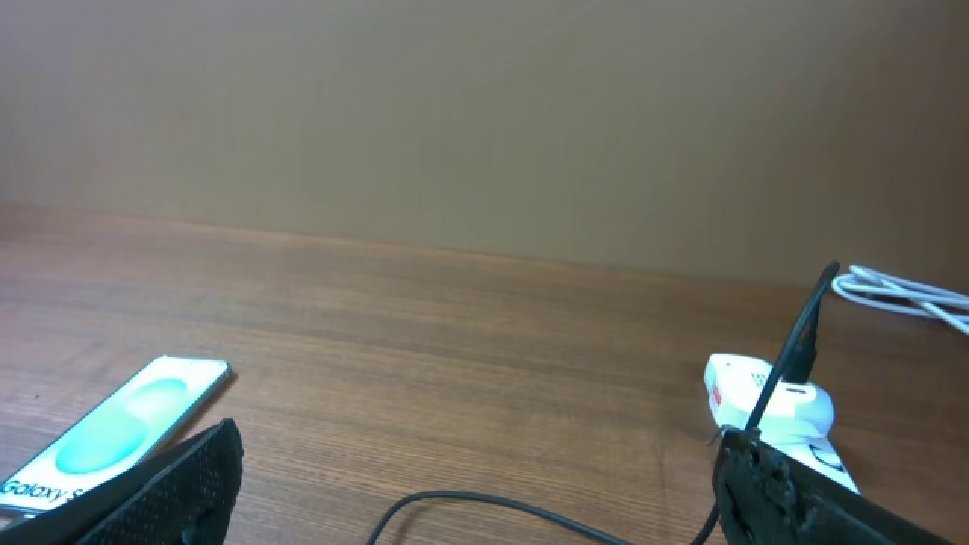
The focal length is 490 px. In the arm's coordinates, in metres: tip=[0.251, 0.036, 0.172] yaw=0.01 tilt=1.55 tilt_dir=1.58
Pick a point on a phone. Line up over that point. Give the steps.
Phone: at (137, 418)
Going straight down, the gripper lands: below the picture
Gap right in the picture ~ -0.235 m
Gap up in the picture ~ 0.192 m
Picture right, in the arm's axes = (cos(yaw), sin(yaw)) = (cos(0.01), sin(0.01)) = (1.000, 0.010)
Picture up, in the arm's axes = (-sin(yaw), cos(yaw)) = (-0.010, 1.000)
Move = gap right * picture right + gap up * picture up = -0.235 * (1.000, 0.010) + 0.192 * (-0.010, 1.000) = (-0.237, 0.190) m
Goal = tip + move = (0.251, 0.036) + (-0.237, 0.190) = (0.014, 0.226) m
Distance to move = sqrt((-0.237)**2 + 0.190**2) = 0.304 m
Lined up before the move (within 0.02 m)? 0.304 >= 0.02, so no
